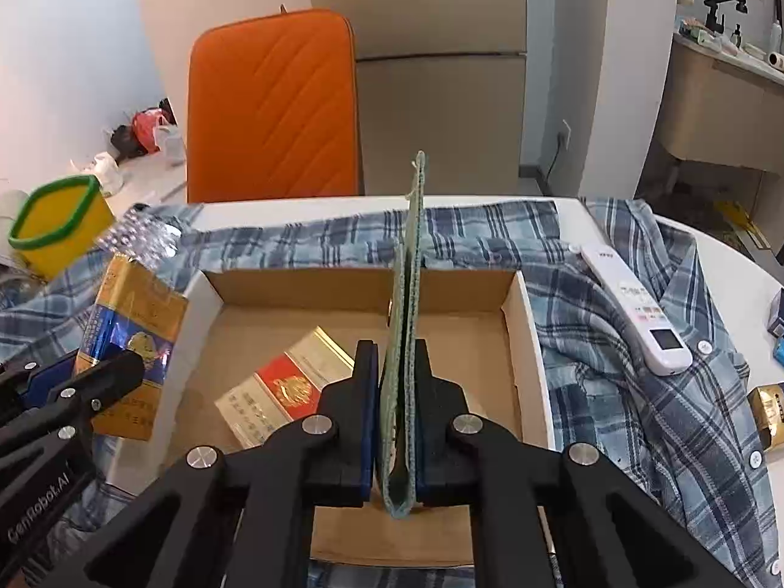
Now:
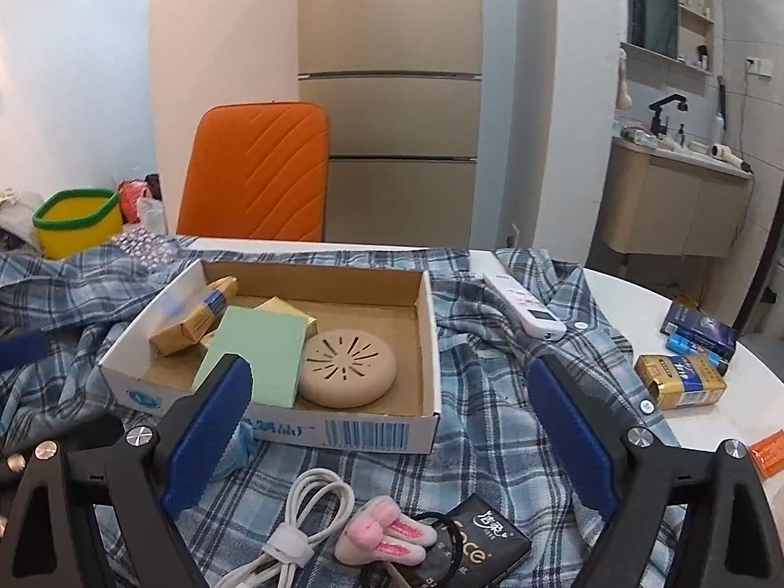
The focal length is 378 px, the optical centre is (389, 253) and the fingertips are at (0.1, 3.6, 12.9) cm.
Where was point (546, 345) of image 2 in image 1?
[674, 395]
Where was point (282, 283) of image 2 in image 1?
[321, 290]
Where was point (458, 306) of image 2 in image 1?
[558, 310]
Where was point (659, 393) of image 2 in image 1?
[770, 443]
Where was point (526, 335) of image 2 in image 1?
[650, 374]
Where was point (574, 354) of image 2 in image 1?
[703, 408]
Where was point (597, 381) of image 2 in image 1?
[724, 456]
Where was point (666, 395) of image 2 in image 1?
[775, 446]
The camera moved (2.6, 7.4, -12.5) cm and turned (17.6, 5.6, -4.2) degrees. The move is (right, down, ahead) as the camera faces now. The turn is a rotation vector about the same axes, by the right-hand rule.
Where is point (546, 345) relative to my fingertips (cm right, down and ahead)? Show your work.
In image 1: (674, 395)
Lens distortion: too large to triangulate
Depth by eye ≈ 27.3 cm
Right of the camera ≈ 12.4 cm
Down from the camera ≈ 7.3 cm
Offset = (right, down, depth) - fingertips = (12.4, 7.3, 27.3) - (0.1, 3.6, 12.9) = (12.3, 3.7, 14.4) cm
Would closing now pinch that exact spot? no
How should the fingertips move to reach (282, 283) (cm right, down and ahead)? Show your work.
In image 1: (321, 290)
Lens distortion: small
Corrected for the turn = (321, 290) rotated by (-17.6, -5.6, 4.2) degrees = (267, 410)
Parallax in y = 410 - 283 = 127 px
Pixels from centre = 410 - 253 = 157 px
Depth = (focal length × move down - pixels from centre × move ahead) / parallax = (378 × 7.4 - 157 × (-12.5)) / 127 = (2797.2 - (-1962.5)) / 127 = 4759.7 / 127 = 37.5 cm
Right of the camera ≈ -11.1 cm
Down from the camera ≈ 3.1 cm
Offset = (right, down, depth) - fingertips = (-11.1, 3.1, 37.5) - (0.1, 3.6, 12.9) = (-11.2, -0.5, 24.6) cm
Would closing now pinch that exact spot? no
